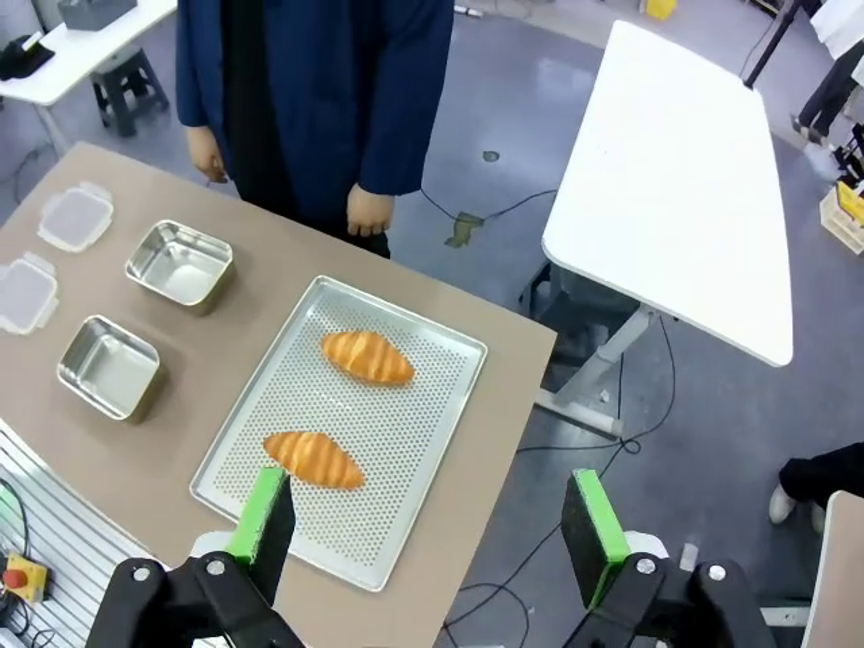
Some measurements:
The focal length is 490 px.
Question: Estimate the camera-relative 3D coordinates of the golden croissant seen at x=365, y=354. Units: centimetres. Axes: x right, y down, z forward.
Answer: [-9.7, 2.9, 69.7]

